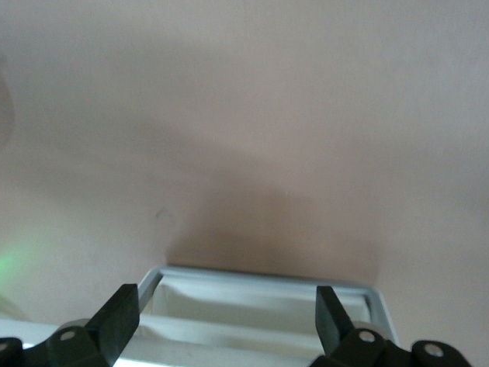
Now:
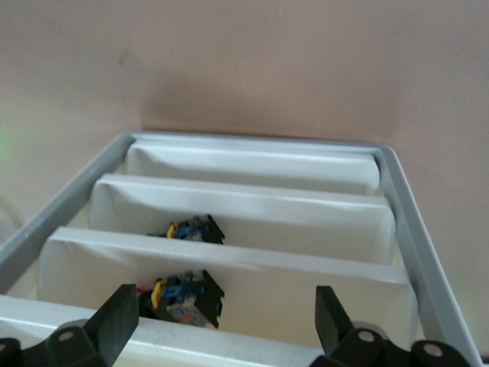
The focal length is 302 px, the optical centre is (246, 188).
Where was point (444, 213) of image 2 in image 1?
hidden
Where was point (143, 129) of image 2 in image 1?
[170, 265]
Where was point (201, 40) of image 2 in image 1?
[225, 206]
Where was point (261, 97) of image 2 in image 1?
[271, 246]
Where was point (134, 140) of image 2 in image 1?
[162, 275]
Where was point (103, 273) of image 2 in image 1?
out of view
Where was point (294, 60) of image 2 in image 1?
[297, 222]
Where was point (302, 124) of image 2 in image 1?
[304, 267]
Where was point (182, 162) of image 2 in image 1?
[202, 296]
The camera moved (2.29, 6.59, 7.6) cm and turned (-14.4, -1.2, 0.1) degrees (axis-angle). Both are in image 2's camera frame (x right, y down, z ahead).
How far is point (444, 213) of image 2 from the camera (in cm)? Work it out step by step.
Same point in image 1: hidden, so can't triangulate
Estimated depth ≈ 33.0 cm
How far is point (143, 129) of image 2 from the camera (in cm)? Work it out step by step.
Same point in image 1: (170, 265)
Lens distortion: small
With the camera's turn undone = (170, 265) rotated by (14.4, 1.2, -0.1) degrees = (179, 187)
Parallax in y = 187 − 129 = 58 px
Pixels from centre = 187 − 188 = -1 px
Depth = (focal length × move down − pixels from centre × move ahead) / parallax = (302 × 6.59 − (-1) × 7.6) / 58 = (1990.18 − (-7.6)) / 58 = 1997.78 / 58 = 34.4 cm
